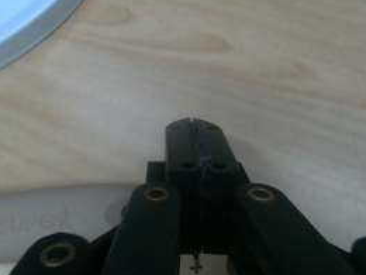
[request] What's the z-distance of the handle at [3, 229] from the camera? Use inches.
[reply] 4.3
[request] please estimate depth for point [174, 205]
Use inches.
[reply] 2.7
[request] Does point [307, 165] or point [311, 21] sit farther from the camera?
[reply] point [311, 21]
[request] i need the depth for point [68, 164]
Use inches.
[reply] 4.7
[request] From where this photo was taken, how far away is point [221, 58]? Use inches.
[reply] 5.4
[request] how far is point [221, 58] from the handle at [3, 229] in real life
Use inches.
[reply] 4.4
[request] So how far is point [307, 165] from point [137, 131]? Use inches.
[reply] 2.6
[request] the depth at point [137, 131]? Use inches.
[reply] 4.9
